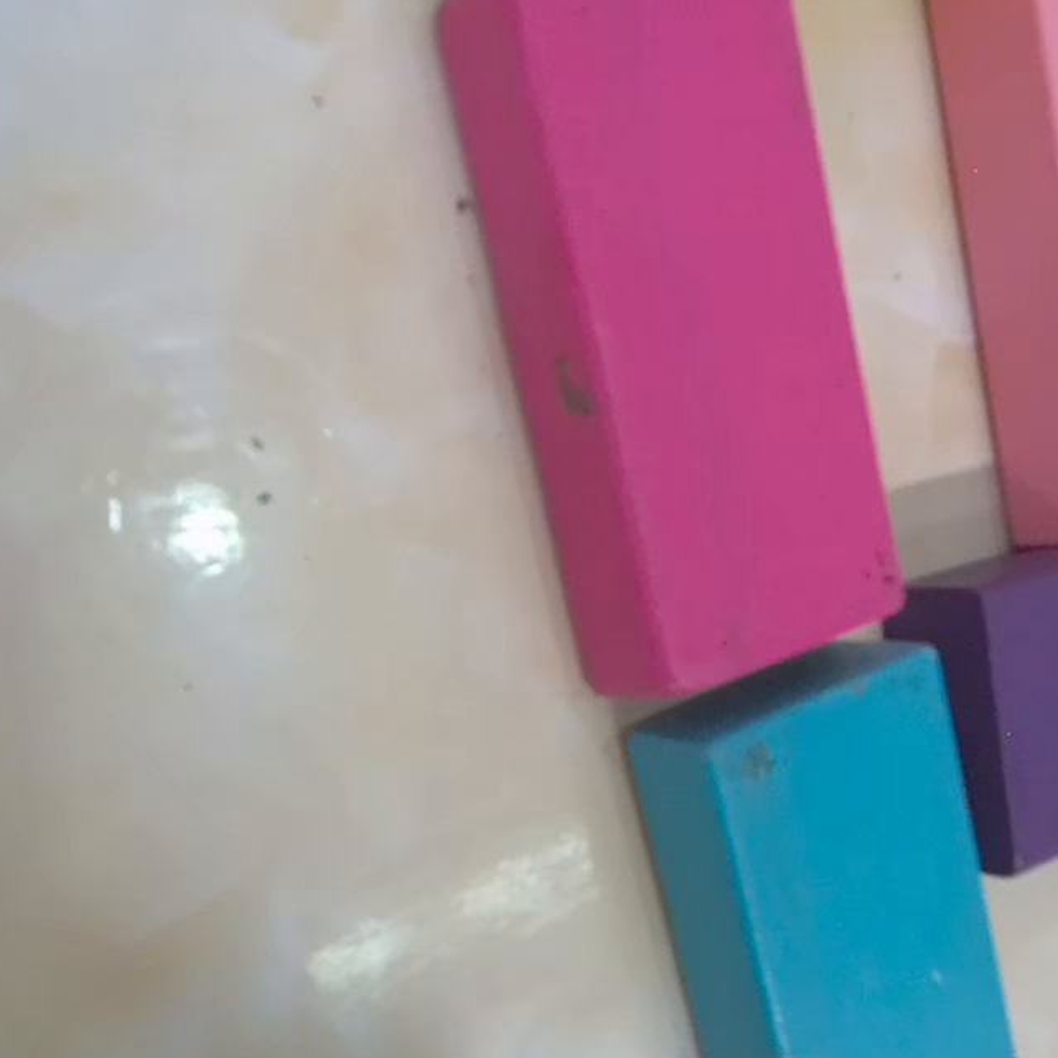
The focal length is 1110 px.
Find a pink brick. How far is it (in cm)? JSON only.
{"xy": [615, 28], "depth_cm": 9.0}
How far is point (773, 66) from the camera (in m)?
0.097
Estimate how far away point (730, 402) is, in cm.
9.7
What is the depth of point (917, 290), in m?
0.124
